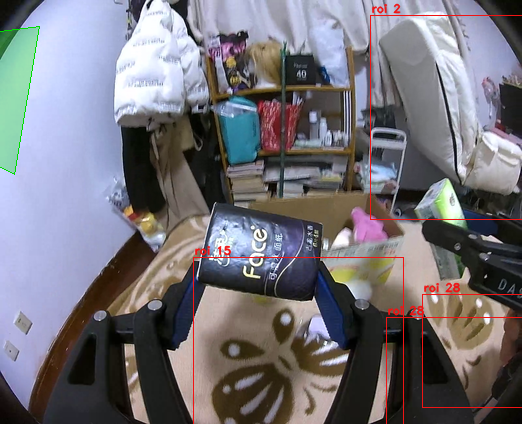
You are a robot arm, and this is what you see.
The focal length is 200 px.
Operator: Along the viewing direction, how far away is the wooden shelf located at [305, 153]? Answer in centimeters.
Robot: 97.9 centimetres
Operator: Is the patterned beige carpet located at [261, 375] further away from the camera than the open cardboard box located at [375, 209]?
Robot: No
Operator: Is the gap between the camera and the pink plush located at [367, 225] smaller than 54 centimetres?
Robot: Yes
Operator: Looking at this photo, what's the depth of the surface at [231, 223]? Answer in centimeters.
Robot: 10.6 centimetres
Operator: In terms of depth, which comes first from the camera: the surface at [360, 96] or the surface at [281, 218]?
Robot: The surface at [281, 218]
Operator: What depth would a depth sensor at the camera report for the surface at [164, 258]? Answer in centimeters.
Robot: 44.8 centimetres
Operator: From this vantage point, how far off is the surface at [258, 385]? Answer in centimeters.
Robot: 19.1 centimetres
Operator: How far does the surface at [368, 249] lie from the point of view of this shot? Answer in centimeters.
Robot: 24.6 centimetres
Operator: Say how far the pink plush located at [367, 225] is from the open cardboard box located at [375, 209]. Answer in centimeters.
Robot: 6.2 centimetres
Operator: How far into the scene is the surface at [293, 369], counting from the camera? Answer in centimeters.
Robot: 20.9 centimetres
